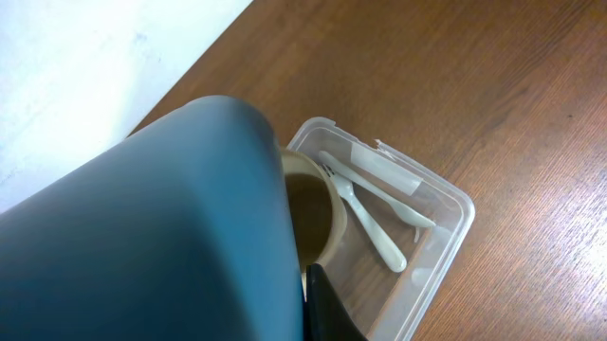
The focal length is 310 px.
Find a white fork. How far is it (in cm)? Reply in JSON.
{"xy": [391, 254], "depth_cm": 35.8}
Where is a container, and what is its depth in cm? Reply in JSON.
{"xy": [386, 297], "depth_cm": 35.5}
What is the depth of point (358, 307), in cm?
35.8
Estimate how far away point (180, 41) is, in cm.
45.2
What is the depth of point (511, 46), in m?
0.41
